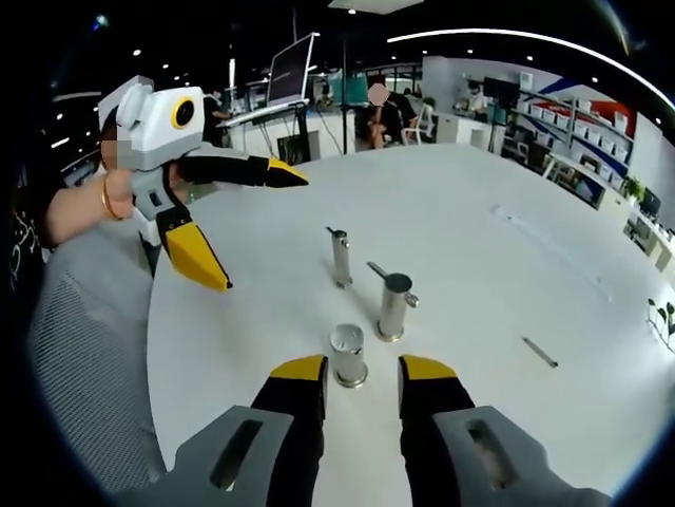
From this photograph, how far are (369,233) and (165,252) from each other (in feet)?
1.130

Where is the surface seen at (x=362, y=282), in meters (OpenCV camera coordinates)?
(0.012, 0.026, 0.233)

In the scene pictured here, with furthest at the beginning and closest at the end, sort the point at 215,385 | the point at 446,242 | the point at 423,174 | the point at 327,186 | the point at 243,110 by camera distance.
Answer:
the point at 243,110, the point at 423,174, the point at 327,186, the point at 446,242, the point at 215,385

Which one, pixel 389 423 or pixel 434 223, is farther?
pixel 434 223

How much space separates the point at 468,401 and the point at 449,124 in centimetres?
359.0

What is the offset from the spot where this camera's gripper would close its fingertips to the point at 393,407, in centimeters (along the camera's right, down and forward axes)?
(2.7, 4.8, 1.1)

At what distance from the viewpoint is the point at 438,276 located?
9.26 inches

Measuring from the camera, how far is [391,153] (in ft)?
2.029

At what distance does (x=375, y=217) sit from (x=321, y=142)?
76.42 inches

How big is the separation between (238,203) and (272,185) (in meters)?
0.238

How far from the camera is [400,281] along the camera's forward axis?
0.145 m

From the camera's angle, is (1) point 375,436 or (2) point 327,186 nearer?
(1) point 375,436

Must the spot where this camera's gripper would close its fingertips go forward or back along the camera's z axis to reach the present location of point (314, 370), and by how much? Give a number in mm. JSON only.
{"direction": "back", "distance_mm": 37}

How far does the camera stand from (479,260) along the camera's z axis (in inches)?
9.95

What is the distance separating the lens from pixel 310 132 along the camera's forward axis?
1908 mm

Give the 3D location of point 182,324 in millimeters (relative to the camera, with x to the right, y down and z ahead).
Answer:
(-184, 73, 186)

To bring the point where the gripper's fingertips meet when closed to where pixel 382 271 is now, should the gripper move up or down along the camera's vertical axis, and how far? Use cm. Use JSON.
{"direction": "up", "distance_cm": 5.2}

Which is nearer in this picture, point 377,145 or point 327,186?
point 327,186

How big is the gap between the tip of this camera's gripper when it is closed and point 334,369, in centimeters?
4.8

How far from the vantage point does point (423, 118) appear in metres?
3.030

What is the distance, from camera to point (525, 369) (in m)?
0.139

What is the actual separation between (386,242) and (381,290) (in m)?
0.081

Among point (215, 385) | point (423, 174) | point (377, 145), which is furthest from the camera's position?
point (377, 145)

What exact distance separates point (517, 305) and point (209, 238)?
1.434 ft

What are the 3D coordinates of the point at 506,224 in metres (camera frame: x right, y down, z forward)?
(0.269, -0.058, 0.318)

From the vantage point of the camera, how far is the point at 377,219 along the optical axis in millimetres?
328

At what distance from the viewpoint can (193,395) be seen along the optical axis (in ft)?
0.429
